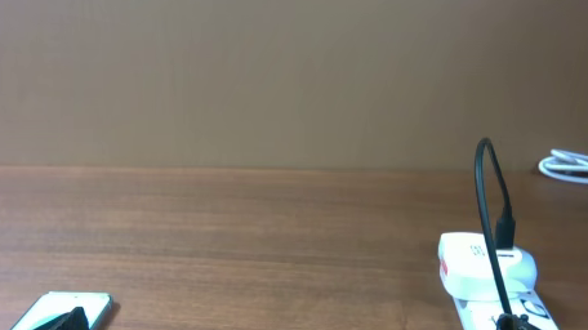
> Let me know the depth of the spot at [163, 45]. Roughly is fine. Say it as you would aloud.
fifty-nine centimetres
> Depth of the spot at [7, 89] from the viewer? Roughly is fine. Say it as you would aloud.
sixty-three centimetres
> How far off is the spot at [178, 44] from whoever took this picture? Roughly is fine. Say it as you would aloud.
fifty-nine centimetres
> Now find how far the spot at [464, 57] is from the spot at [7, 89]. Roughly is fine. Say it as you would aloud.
sixty-seven centimetres
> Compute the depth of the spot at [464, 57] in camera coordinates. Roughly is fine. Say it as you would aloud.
fifty-seven centimetres
